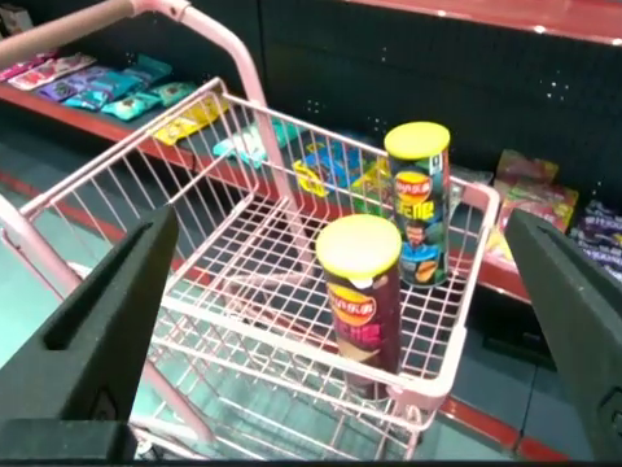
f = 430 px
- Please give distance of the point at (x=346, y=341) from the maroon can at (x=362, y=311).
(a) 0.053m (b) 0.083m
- (a)
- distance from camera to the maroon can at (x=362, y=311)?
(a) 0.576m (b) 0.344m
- (b)
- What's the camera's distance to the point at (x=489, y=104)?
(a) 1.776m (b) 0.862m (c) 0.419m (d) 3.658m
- (b)
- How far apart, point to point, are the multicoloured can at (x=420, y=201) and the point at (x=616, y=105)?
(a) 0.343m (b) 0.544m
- (b)
